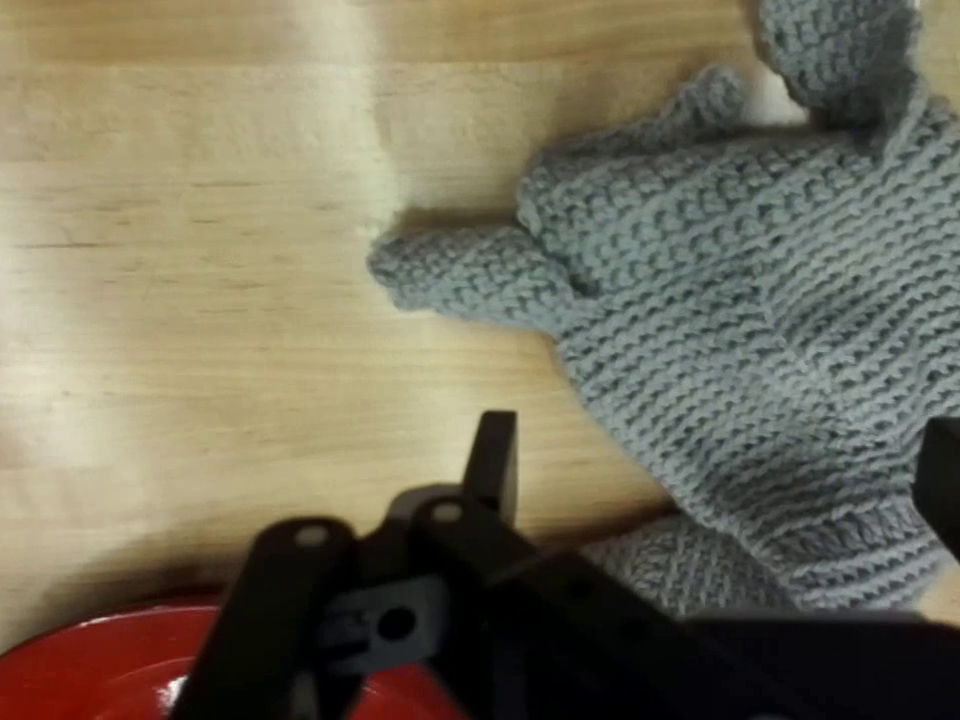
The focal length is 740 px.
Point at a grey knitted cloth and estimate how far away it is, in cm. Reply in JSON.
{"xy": [769, 285], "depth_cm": 21.8}
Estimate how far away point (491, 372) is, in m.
0.251
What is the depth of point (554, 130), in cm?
22.3
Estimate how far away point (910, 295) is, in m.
0.233
